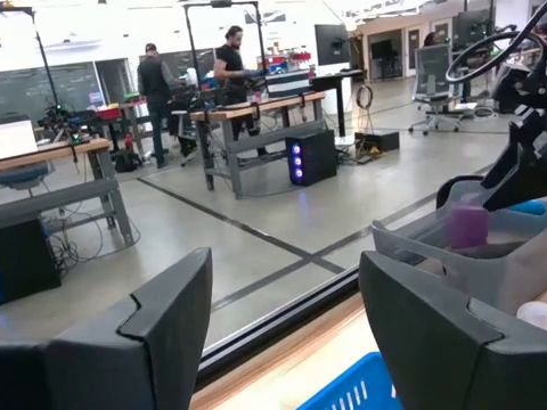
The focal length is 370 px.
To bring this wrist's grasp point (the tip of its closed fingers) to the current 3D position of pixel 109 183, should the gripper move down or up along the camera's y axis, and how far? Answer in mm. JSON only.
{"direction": "up", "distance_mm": 168}

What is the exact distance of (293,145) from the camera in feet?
11.026

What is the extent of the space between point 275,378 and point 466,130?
4.877 m

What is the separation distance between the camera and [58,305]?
6.859ft

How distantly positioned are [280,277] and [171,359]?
2056mm

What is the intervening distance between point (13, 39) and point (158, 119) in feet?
5.117

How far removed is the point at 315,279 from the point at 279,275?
0.208m

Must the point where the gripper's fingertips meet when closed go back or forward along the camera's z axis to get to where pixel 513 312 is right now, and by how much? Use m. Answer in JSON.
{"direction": "forward", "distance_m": 0.243}

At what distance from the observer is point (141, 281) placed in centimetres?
225.1

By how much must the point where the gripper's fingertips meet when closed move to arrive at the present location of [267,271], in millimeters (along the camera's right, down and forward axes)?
(-45, 372, 2065)

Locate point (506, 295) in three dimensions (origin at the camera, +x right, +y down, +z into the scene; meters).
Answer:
(0.202, 0.079, 0.329)

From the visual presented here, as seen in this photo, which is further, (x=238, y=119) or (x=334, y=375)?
(x=238, y=119)

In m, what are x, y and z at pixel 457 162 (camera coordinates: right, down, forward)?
(1.691, -0.394, 3.491)

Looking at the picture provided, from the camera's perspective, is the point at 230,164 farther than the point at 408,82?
No

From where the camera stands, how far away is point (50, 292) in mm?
2263

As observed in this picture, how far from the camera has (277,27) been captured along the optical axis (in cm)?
442.3

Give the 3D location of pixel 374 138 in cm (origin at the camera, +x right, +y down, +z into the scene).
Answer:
(102.6, -68.4, 385.3)

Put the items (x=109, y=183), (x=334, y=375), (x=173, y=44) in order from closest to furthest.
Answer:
(x=334, y=375), (x=109, y=183), (x=173, y=44)

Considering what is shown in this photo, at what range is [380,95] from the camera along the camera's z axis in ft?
16.405

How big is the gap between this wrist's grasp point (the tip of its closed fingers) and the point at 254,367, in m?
0.258

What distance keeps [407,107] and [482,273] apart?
512.1 cm

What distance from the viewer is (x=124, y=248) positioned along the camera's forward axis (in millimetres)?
2737

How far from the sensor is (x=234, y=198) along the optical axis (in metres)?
3.454

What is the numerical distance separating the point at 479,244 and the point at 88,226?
3.440 m

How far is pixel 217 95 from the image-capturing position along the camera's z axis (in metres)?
3.249

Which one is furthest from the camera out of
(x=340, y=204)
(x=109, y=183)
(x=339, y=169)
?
(x=339, y=169)

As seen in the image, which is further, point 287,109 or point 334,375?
point 287,109
